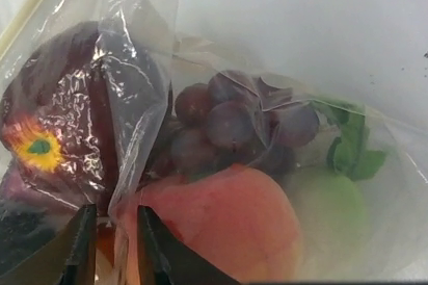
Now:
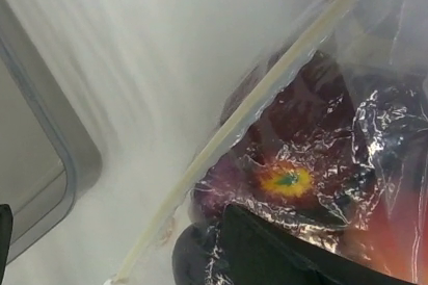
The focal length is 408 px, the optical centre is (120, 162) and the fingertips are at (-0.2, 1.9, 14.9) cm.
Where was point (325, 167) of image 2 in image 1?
[68, 136]
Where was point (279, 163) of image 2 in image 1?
[28, 125]
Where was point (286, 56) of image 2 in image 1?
[28, 1]
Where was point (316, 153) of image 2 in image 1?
[59, 116]
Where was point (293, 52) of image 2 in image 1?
out of view
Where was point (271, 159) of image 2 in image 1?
[20, 119]
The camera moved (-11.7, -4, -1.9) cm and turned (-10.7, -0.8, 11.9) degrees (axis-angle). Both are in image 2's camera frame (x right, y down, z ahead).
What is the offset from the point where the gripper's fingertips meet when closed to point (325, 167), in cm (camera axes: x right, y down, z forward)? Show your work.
In image 1: (68, 136)
Lens distortion: small
Corrected for the turn = (68, 136) rotated by (10.7, 0.8, -11.9) degrees = (60, 70)
Shift in x = 60 - 325 = -265 px
Pixels from centre = 60 - 120 = -60 px
Depth = (focal length × move right - pixels from centre × move ahead) / shift = (408 × (-11.7) - (-60) × (-1.9)) / (-265) = (-4773.6 - 114) / (-265) = -4887.6 / (-265) = 18.4 cm
Right of the camera = (x - centre x) × depth / focal length = (325 - 120) × 18.4 / 408 = 9.2 cm
Down from the camera = (y - centre y) × depth / focal length = (167 - 162) × 18.4 / 408 = 0.2 cm
Offset = (right, down, depth) - fingertips = (9.2, 0.2, 18.4) - (-0.2, 1.9, 14.9) = (9.4, -1.7, 3.5) cm
Between the fingers? no
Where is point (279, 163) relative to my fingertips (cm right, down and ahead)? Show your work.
In image 1: (28, 125)
Lens distortion: small
Corrected for the turn = (28, 125) rotated by (10.7, 0.8, -11.9) degrees = (17, 67)
Shift in x = 17 - 279 = -262 px
Pixels from centre = 17 - 120 = -103 px
Depth = (focal length × move right - pixels from centre × move ahead) / shift = (408 × (-11.7) - (-103) × (-1.9)) / (-262) = (-4773.6 - 195.7) / (-262) = -4969.3 / (-262) = 19.0 cm
Right of the camera = (x - centre x) × depth / focal length = (279 - 120) × 19.0 / 408 = 7.4 cm
Down from the camera = (y - centre y) × depth / focal length = (163 - 162) × 19.0 / 408 = 0.0 cm
Offset = (right, down, depth) - fingertips = (7.4, 0.0, 19.0) - (-0.2, 1.9, 14.9) = (7.6, -1.9, 4.1) cm
Between the fingers? no
